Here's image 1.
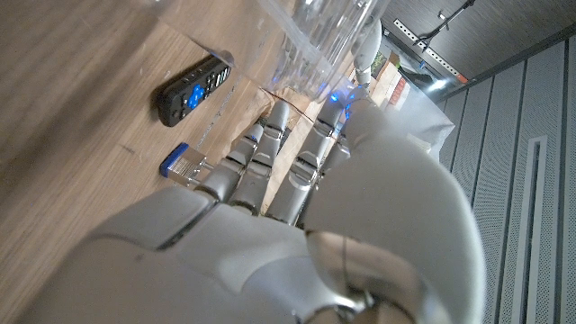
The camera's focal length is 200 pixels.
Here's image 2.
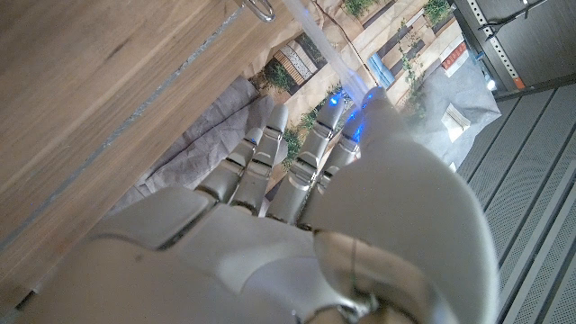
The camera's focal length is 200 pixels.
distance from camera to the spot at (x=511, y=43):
1.556 m
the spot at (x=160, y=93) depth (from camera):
0.340 m
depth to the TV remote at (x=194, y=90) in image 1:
0.214 m
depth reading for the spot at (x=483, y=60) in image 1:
1.684 m
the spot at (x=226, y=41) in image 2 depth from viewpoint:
0.400 m
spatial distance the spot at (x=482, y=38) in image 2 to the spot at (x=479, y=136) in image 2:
0.756 m
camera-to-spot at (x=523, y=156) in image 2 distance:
1.405 m
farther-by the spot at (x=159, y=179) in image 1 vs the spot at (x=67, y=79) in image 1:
0.178 m
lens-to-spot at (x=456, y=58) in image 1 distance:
1.757 m
